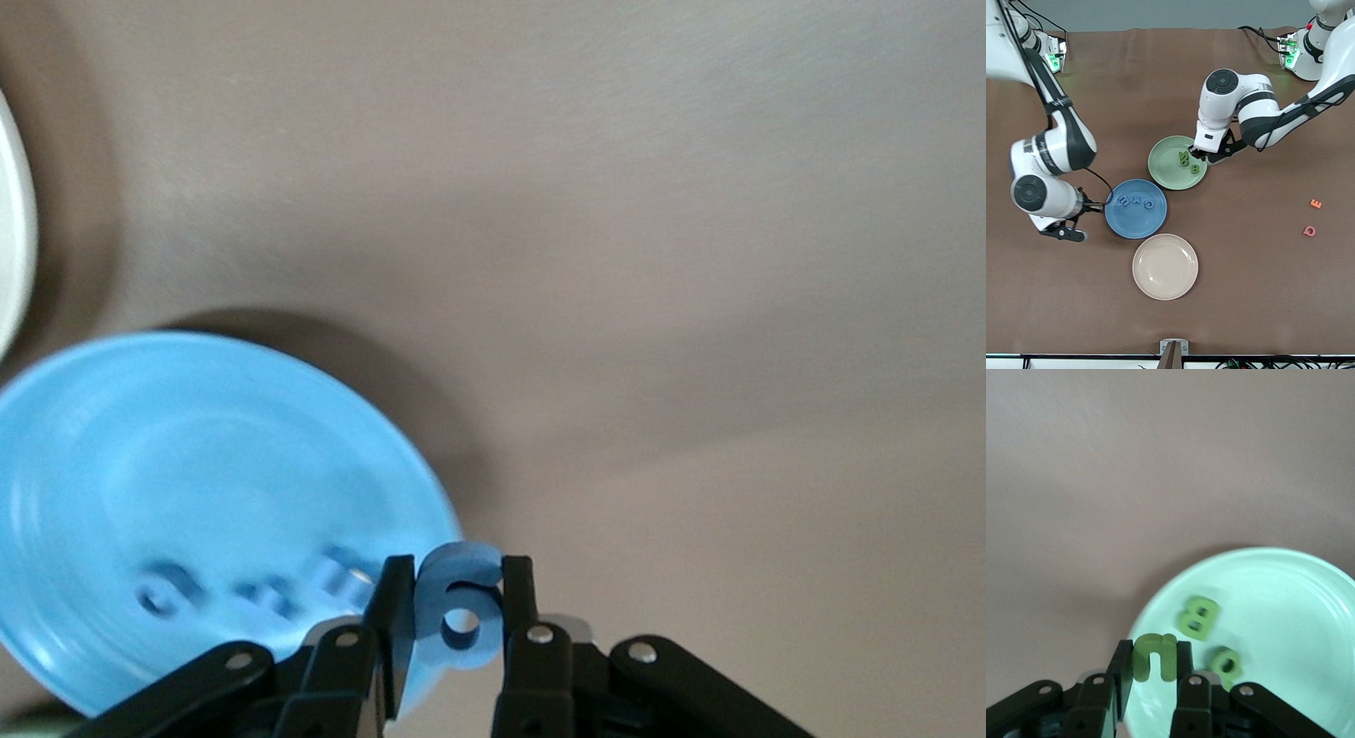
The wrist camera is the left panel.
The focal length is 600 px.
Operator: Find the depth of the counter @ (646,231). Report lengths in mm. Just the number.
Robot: 218
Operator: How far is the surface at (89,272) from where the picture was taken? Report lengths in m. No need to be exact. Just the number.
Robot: 0.23
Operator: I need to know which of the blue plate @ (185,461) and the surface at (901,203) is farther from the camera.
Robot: blue plate @ (185,461)
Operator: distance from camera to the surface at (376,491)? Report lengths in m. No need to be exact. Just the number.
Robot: 0.25
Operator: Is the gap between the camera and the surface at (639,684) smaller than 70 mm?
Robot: No.
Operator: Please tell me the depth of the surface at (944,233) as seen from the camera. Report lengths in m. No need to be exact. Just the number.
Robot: 0.22
